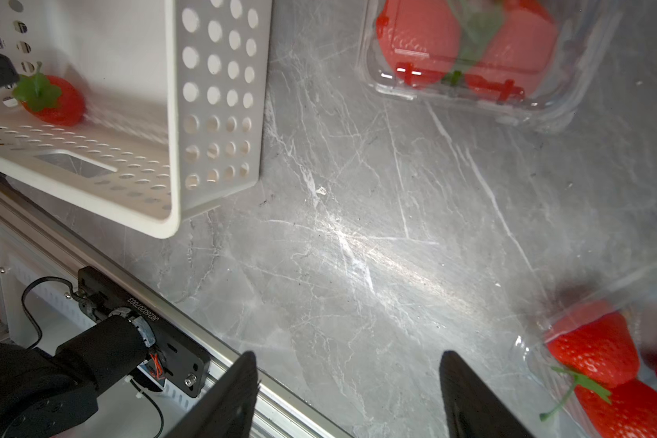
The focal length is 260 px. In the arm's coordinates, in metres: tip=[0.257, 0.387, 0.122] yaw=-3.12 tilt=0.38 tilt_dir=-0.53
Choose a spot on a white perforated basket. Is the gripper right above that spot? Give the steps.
White perforated basket: pixel (170, 113)
Where the gripper would land: (398, 251)
Error right in the image ≈ -0.097 m
Error up in the image ≈ 0.084 m
Image right, in the arm's axes = (cos(yaw), sin(yaw)) = (cos(-3.12), sin(-3.12)) = (-1.000, -0.022)
Image up, in the arm's axes = (-sin(yaw), cos(yaw)) = (0.022, -1.000)
Move = error right * image right + error up * image up = -0.097 * (-1.000, -0.022) + 0.084 * (0.022, -1.000) = (0.099, -0.082) m
New position = tip + move = (0.257, 0.387) + (0.099, -0.082) = (0.356, 0.305) m
Length of the move = sqrt(0.099^2 + (-0.082)^2) = 0.129 m
Lined up (within 0.02 m)? 0.129 >= 0.02, so no
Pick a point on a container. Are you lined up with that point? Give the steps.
Container: pixel (517, 70)
Where the gripper would land: (398, 251)
Error right in the image ≈ 0.052 m
Error up in the image ≈ 0.100 m
Image right, in the arm's axes = (cos(yaw), sin(yaw)) = (cos(-3.12), sin(-3.12)) = (-1.000, -0.022)
Image up, in the arm's axes = (-sin(yaw), cos(yaw)) = (0.022, -1.000)
Move = error right * image right + error up * image up = 0.052 * (-1.000, -0.022) + 0.100 * (0.022, -1.000) = (-0.050, -0.101) m
New position = tip + move = (0.257, 0.387) + (-0.050, -0.101) = (0.207, 0.286) m
Length of the move = sqrt((-0.050)^2 + (-0.101)^2) = 0.113 m
Lined up (within 0.02 m)? 0.113 >= 0.02, so no
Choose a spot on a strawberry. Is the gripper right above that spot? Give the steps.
Strawberry: pixel (639, 424)
Where the gripper would land: (398, 251)
Error right in the image ≈ 0.135 m
Error up in the image ≈ -0.061 m
Image right, in the arm's axes = (cos(yaw), sin(yaw)) = (cos(-3.12), sin(-3.12)) = (-1.000, -0.022)
Image up, in the arm's axes = (-sin(yaw), cos(yaw)) = (0.022, -1.000)
Move = error right * image right + error up * image up = 0.135 * (-1.000, -0.022) + (-0.061) * (0.022, -1.000) = (-0.136, 0.058) m
New position = tip + move = (0.257, 0.387) + (-0.136, 0.058) = (0.121, 0.445) m
Length of the move = sqrt((-0.136)^2 + 0.058^2) = 0.148 m
Lined up (within 0.02 m)? 0.148 >= 0.02, so no
